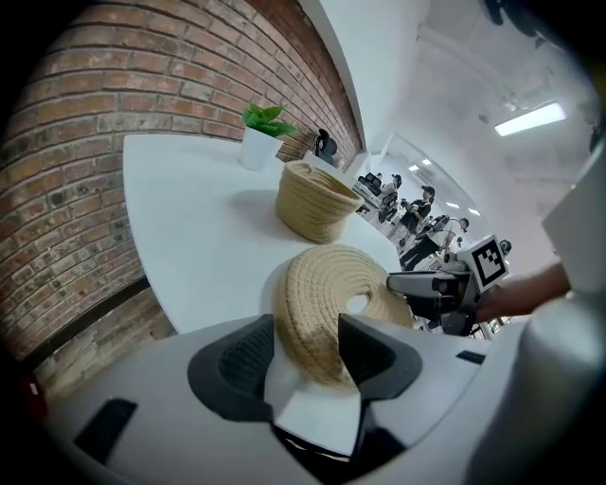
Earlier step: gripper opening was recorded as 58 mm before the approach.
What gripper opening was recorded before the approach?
The recorded gripper opening was 58 mm.
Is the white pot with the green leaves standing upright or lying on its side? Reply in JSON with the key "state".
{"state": "upright"}
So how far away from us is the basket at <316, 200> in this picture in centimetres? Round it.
18 centimetres
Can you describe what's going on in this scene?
A gripper with dark fingers is reaching toward woven, straw-coloured items on a white table, and another gripper with a black-and-white marker comes in from the right. A leafy plant in a white pot stands at the back of the table near a brick wall. Several people are visible in the bright room beyond.
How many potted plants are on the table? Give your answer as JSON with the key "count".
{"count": 1}
